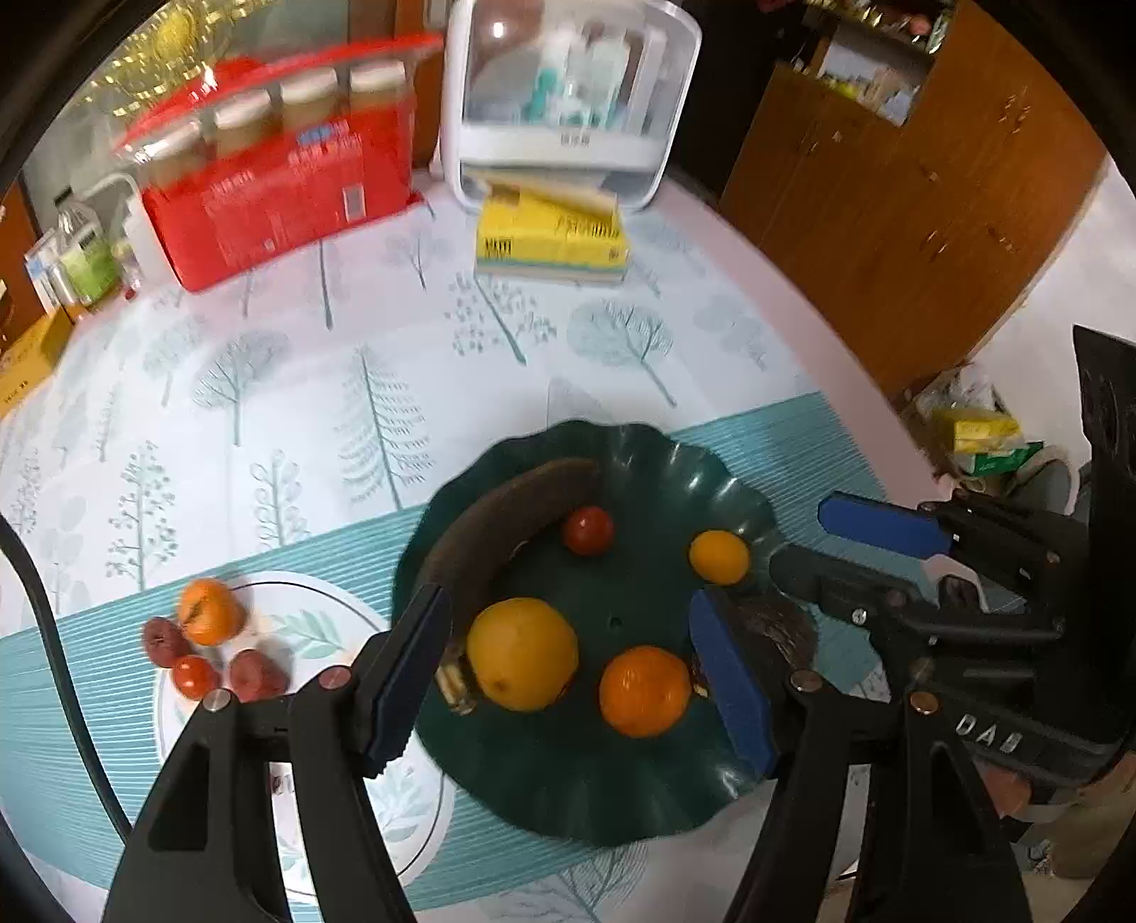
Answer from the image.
From this vantage point, how far off is the tree-patterned tablecloth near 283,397?
1: 47 centimeters
2: 27 centimeters
3: 16 centimeters
4: 80 centimeters

2

Given the large yellow-orange round citrus and the white plastic container, return the one closer to the camera.
1: the large yellow-orange round citrus
2: the white plastic container

1

Camera-to-small red cherry tomato range?
1: 203 centimeters
2: 48 centimeters
3: 23 centimeters
4: 98 centimeters

3

The small orange fruit near 206,610 is how far from the camera?
1: 117 centimeters
2: 61 centimeters
3: 32 centimeters
4: 17 centimeters

4

